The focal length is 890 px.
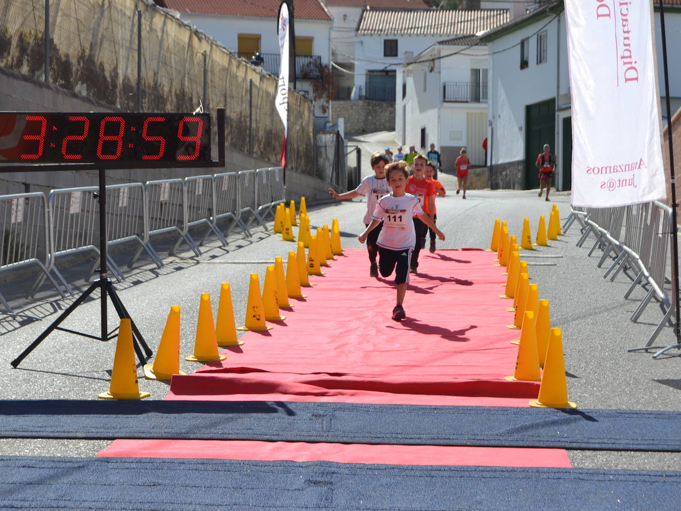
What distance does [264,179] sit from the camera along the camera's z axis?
65.8 ft

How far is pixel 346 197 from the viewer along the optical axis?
1251cm

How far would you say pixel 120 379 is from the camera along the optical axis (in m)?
6.39

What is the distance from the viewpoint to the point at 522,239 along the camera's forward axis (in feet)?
52.0

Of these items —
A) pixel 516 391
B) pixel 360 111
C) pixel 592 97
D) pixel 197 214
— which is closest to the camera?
pixel 516 391

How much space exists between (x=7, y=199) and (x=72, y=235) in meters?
2.30

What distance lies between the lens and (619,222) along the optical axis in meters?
12.7

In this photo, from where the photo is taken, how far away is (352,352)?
310 inches

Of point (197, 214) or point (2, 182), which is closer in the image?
point (2, 182)

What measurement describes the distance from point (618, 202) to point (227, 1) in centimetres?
4948

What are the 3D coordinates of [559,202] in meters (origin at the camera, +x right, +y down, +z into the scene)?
(6.43, -1.55, 26.15)

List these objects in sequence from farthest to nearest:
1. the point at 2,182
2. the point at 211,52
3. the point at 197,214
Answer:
the point at 211,52
the point at 197,214
the point at 2,182

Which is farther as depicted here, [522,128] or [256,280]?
[522,128]

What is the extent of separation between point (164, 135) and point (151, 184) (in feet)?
24.4

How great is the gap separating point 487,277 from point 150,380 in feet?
22.0

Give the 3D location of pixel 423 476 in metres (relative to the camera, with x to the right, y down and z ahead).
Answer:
(0.44, 1.19, 4.79)

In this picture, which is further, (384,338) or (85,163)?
(384,338)

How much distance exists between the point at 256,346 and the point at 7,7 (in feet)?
26.9

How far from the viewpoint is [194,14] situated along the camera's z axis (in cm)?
5174

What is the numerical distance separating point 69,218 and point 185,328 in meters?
3.14

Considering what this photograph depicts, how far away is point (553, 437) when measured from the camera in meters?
5.48

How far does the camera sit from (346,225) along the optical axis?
20.3 metres

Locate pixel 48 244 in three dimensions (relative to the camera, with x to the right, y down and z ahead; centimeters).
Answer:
(-358, -14, 1086)
